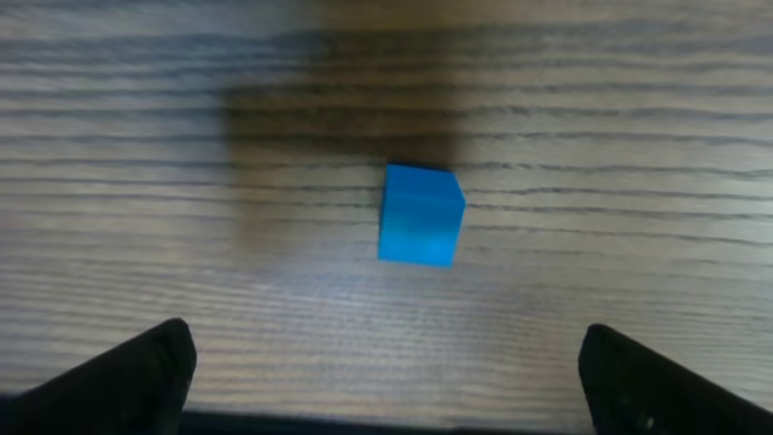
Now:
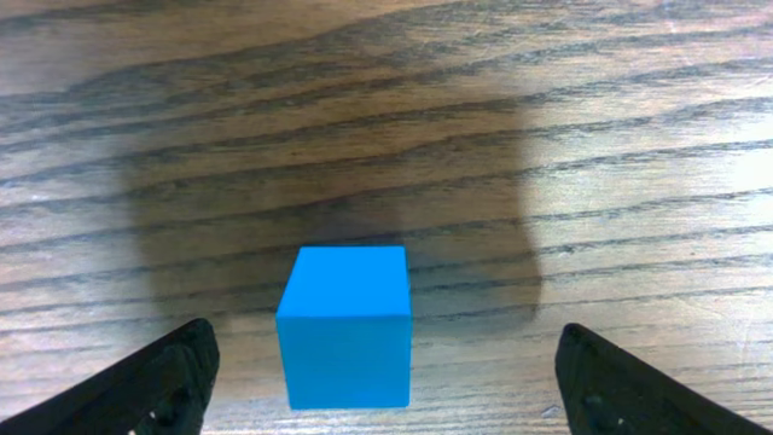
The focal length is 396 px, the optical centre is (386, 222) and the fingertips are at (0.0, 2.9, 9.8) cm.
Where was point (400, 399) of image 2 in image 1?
[446, 260]
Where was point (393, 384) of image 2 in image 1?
[444, 250]
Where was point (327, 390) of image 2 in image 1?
[407, 247]
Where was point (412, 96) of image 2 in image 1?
[478, 76]
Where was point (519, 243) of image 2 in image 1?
[528, 182]
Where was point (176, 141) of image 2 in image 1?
[328, 81]
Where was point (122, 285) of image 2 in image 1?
[263, 174]
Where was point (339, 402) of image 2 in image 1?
[412, 256]
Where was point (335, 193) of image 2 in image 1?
[417, 132]
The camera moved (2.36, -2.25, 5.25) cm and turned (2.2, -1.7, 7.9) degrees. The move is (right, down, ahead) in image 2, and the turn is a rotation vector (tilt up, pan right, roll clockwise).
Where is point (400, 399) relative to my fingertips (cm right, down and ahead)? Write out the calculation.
In image 1: (446, 260)
Lens distortion: small
Corrected for the turn = (446, 260) rotated by (-2.2, 1.7, -7.9) degrees = (464, 266)
Shift in y = 266 - 399 = -133 px
Pixels from centre = 266 - 222 = 44 px
Depth = (focal length * move down - pixels from centre * move ahead) / shift = (396 * (-2.25) - 44 * 5.25) / (-133) = (-891 - 231) / (-133) = -1122 / (-133) = 8.4 cm
Right of the camera = (x - centre x) * depth / focal length = (400 - 386) * 8.4 / 396 = 0.3 cm
Down from the camera = (y - centre y) * depth / focal length = (399 - 222) * 8.4 / 396 = 3.8 cm
Offset = (right, down, depth) - fingertips = (0.3, 3.8, 8.4) - (0.0, 2.9, 9.8) = (0.3, 0.9, -1.4) cm
Between the fingers? yes
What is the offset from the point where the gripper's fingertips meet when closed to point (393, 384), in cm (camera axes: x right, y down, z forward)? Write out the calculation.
In image 1: (444, 250)
Lens distortion: small
Corrected for the turn = (444, 250) rotated by (-2.2, 1.7, -7.9) degrees = (461, 256)
Shift in y = 256 - 384 = -128 px
Pixels from centre = 256 - 222 = 34 px
Depth = (focal length * move down - pixels from centre * move ahead) / shift = (396 * (-2.25) - 34 * 5.25) / (-128) = (-891 - 178.5) / (-128) = -1069.5 / (-128) = 8.4 cm
Right of the camera = (x - centre x) * depth / focal length = (393 - 386) * 8.4 / 396 = 0.1 cm
Down from the camera = (y - centre y) * depth / focal length = (384 - 222) * 8.4 / 396 = 3.4 cm
Offset = (right, down, depth) - fingertips = (0.1, 3.4, 8.4) - (0.0, 2.9, 9.8) = (0.1, 0.5, -1.4) cm
Between the fingers? yes
